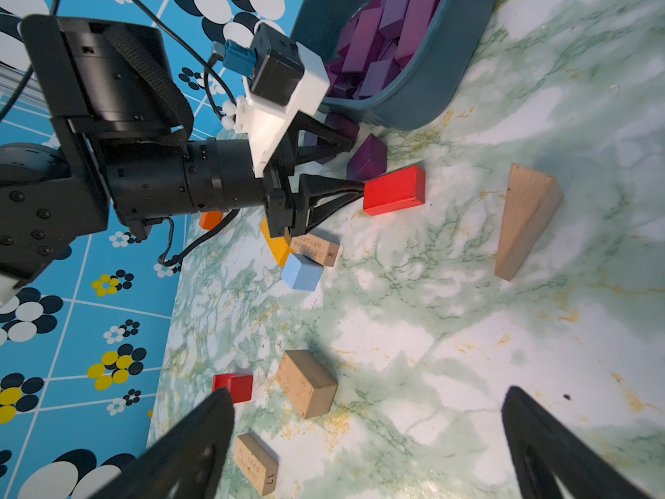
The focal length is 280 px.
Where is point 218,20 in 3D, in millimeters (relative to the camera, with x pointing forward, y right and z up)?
(483, -190, 359)

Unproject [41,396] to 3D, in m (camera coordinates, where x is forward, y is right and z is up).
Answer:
(0.589, -0.541, -0.255)

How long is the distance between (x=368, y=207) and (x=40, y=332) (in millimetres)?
713

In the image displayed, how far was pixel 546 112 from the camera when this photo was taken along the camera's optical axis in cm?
17.4

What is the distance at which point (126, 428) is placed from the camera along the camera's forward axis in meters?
0.654

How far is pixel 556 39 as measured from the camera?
0.177 metres

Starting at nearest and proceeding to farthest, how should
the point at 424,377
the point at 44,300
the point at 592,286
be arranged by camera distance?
the point at 592,286 < the point at 424,377 < the point at 44,300

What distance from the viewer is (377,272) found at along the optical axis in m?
0.255

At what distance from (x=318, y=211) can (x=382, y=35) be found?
0.554 feet

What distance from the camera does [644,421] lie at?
11.8 centimetres

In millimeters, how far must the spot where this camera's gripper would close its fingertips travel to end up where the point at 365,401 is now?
158

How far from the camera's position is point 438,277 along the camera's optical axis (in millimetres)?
209

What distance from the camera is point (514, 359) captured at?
161 millimetres

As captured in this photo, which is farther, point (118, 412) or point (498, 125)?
point (118, 412)

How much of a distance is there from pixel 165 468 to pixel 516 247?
6.75 inches

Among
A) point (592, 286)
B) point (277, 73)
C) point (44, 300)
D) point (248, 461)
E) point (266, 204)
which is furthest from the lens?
point (44, 300)

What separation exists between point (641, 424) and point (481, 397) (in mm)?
74

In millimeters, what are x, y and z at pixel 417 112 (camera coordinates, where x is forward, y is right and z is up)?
(224, 71, 106)

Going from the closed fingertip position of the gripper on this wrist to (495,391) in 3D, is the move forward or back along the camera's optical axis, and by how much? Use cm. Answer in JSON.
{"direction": "forward", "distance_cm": 7.0}

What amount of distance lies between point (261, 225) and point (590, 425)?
0.379 metres

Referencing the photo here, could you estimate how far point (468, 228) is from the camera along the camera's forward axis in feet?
0.652

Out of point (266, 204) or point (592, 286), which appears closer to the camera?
point (592, 286)

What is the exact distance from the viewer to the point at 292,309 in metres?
0.338

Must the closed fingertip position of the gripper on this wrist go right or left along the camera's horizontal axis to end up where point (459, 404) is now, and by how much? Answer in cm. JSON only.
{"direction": "right", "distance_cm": 7.5}

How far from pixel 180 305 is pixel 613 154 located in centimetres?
71.8

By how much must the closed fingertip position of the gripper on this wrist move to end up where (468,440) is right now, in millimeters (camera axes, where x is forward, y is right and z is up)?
(76, 77, -65)
